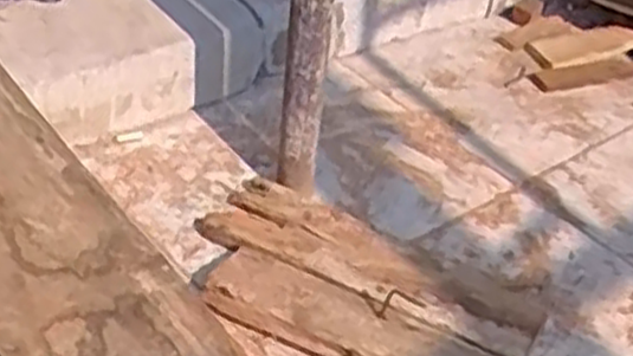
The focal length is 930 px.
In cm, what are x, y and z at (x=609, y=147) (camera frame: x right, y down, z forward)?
(36.3, -3.8, 115.6)

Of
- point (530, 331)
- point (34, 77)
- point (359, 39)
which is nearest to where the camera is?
point (530, 331)

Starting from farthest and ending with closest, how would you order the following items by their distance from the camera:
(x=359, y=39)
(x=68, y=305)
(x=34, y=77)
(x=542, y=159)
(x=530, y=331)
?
(x=359, y=39) → (x=542, y=159) → (x=34, y=77) → (x=530, y=331) → (x=68, y=305)

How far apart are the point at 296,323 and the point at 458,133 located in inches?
16.34

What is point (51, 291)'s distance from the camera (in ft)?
2.470

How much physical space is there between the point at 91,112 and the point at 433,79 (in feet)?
1.560

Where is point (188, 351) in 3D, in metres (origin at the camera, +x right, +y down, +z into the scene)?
(-0.101, 0.137, 0.724)

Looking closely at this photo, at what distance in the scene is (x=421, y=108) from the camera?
118.8cm

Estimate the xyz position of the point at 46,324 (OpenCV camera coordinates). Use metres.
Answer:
(-0.213, 0.116, 0.724)

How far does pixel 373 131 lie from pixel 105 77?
12.89 inches

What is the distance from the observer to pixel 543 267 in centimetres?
97.3

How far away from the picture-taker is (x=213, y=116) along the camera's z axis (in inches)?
45.96

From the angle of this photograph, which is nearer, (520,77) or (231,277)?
(231,277)

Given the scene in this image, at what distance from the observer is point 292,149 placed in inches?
39.12

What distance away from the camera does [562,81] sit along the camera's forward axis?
1.256 m

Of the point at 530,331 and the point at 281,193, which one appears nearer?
the point at 530,331

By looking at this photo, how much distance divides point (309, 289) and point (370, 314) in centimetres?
6.4

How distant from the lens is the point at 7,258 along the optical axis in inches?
30.50

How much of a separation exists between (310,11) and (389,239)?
249 mm

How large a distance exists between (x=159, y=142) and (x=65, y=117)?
12.0 cm

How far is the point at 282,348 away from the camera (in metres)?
0.842

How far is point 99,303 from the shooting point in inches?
29.41

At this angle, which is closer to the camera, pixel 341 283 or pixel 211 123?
pixel 341 283
